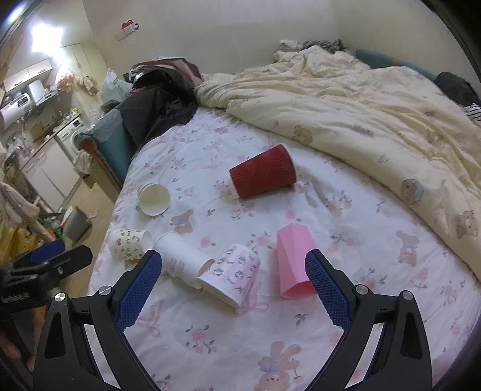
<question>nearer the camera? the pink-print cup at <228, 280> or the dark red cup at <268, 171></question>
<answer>The pink-print cup</answer>
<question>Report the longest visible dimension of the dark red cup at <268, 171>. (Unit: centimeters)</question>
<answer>~12.7 cm</answer>
